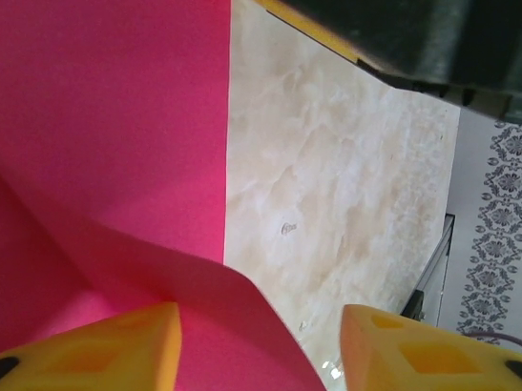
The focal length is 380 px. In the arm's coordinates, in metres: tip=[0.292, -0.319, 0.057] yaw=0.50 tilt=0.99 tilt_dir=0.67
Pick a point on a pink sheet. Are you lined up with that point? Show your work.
Pink sheet: at (93, 54)
Going straight down, the gripper lands at: (255, 318)
Error right in the image ≈ -0.010 m
Error up in the image ≈ 0.063 m
Image right, in the arm's axes = (cos(yaw), sin(yaw)) = (cos(0.50), sin(0.50)) = (0.878, 0.479)
Image up, in the arm's axes = (-sin(yaw), cos(yaw)) = (-0.479, 0.878)
Move = error right · image right + error up · image up = -0.010 · (0.878, 0.479) + 0.063 · (-0.479, 0.878) = (-0.039, 0.051) m
Target = tip + move = (0.292, -0.319) + (-0.039, 0.051) = (0.253, -0.268) m
Distance to move = √((-0.039)² + 0.051²) = 0.064 m
Lined up (within 0.02 m)? 0.064 ≥ 0.02, so no
